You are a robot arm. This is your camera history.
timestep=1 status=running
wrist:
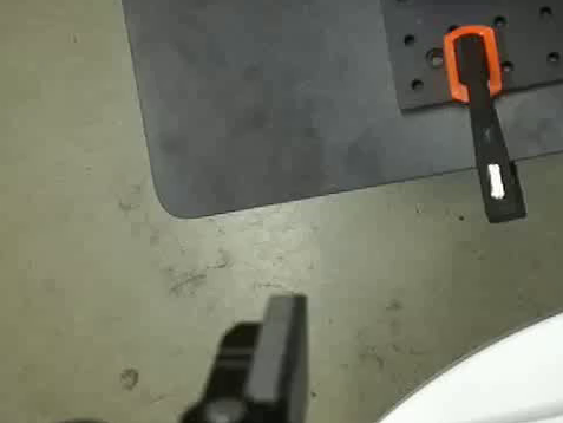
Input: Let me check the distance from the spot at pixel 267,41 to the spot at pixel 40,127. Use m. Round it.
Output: 1.2 m.
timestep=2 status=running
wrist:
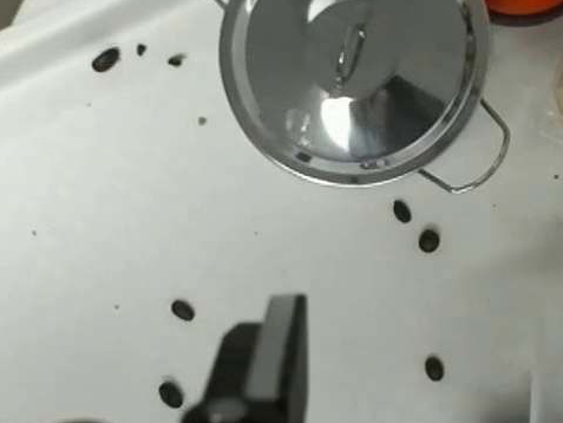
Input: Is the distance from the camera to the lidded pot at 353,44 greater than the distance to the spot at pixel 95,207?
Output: No.
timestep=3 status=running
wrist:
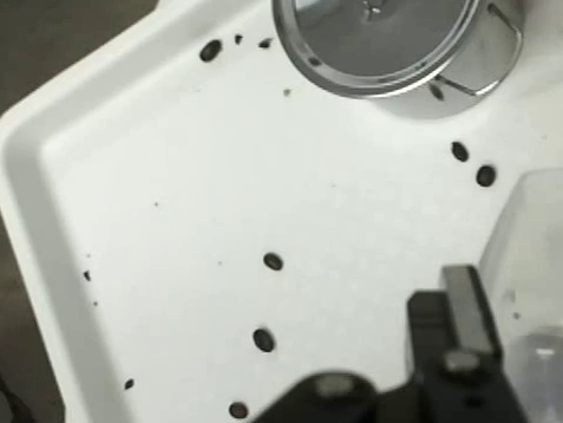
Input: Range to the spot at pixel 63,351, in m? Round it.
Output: 0.5 m.
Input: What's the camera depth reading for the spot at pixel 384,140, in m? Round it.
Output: 0.4 m.
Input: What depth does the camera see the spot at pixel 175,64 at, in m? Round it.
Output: 0.5 m.
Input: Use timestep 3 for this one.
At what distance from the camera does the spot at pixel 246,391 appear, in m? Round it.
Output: 0.4 m.
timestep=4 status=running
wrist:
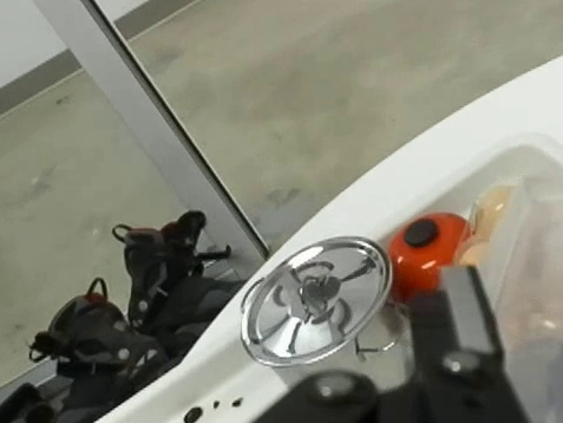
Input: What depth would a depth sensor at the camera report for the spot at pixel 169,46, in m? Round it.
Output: 3.0 m.
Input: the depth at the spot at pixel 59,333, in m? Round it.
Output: 1.7 m.
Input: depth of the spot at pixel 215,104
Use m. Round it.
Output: 2.5 m.
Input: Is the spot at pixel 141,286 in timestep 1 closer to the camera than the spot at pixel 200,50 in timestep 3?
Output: No.
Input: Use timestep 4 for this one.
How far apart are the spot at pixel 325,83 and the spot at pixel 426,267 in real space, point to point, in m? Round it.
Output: 1.8 m.
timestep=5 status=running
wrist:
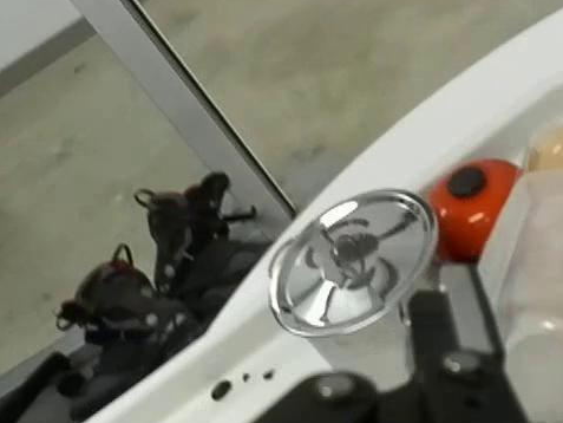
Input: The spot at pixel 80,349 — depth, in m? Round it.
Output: 1.7 m.
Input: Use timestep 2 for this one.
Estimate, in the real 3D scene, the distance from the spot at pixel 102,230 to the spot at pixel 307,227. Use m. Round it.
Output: 0.1 m.
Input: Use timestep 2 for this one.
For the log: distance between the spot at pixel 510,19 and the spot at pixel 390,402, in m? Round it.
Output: 0.2 m.
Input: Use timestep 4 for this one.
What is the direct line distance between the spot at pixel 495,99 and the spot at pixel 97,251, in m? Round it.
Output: 1.7 m.
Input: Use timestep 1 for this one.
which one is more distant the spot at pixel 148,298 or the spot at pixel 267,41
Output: The spot at pixel 148,298.
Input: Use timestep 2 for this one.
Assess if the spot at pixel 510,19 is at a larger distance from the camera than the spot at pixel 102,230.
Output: No.
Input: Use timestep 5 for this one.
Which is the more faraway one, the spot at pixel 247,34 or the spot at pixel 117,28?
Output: The spot at pixel 247,34.
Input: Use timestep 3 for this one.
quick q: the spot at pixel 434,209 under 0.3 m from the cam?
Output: No.
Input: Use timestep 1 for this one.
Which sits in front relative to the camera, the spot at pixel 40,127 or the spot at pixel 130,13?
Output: The spot at pixel 130,13.
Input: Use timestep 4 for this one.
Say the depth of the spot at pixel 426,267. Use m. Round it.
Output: 0.5 m.
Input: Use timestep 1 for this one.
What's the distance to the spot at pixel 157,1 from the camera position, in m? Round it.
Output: 0.6 m.
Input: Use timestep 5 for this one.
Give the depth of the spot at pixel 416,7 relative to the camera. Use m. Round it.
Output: 2.1 m.
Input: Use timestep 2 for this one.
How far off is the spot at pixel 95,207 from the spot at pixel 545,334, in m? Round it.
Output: 0.2 m.
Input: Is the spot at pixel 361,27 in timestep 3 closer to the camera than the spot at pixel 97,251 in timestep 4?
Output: Yes.
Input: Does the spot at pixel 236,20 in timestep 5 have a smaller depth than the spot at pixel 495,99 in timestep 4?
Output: No.
